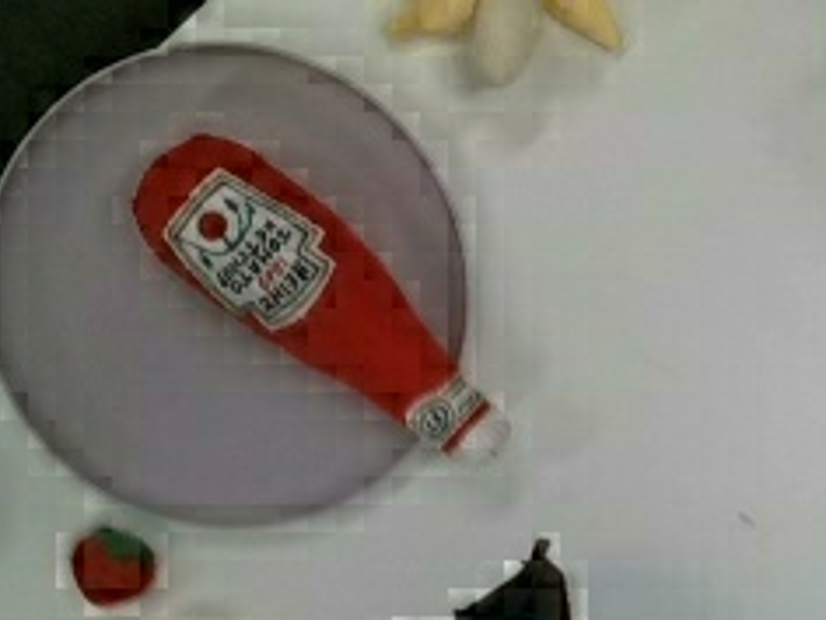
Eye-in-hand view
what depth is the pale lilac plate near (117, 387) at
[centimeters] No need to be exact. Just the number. 57
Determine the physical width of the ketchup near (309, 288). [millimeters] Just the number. 62
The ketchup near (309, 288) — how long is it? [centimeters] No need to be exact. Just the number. 22
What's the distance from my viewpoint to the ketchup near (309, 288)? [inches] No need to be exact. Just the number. 21
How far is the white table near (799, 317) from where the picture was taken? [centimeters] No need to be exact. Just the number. 58
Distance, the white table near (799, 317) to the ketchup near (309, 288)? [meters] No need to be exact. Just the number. 0.26
